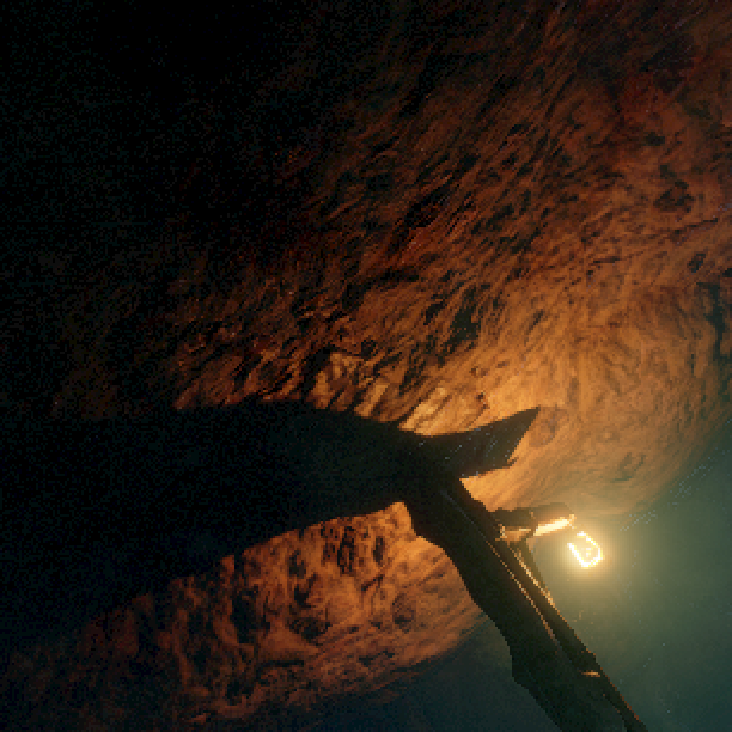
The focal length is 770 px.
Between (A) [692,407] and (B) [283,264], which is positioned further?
(A) [692,407]

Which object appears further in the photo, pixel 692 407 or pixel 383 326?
pixel 692 407

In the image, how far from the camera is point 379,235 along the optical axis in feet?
13.4

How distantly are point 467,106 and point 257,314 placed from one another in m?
1.44

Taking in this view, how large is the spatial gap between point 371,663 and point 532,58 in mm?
6214

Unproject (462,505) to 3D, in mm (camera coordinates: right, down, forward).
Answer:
(728, 1067, 5726)

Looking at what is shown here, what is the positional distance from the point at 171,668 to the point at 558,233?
14.5 feet

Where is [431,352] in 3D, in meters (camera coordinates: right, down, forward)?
(0.43, -0.07, 5.10)

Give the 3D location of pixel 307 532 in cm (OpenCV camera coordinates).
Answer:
(-48, 138, 622)

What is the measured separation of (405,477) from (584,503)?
4284 mm

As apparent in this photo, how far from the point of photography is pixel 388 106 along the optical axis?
3.43 meters

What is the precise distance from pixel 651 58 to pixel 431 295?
6.86ft

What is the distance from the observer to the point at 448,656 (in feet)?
31.9

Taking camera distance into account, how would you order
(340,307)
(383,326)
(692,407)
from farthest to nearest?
1. (692,407)
2. (383,326)
3. (340,307)

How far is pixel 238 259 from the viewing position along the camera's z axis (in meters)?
3.55

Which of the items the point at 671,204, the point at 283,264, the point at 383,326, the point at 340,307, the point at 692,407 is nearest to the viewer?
the point at 283,264

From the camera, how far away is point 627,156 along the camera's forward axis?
563 cm

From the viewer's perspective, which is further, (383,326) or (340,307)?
(383,326)

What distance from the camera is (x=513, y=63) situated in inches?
154

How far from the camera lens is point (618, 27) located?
15.5 ft

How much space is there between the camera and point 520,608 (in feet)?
16.6

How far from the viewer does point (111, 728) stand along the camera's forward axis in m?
5.80

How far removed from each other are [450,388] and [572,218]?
5.04 ft
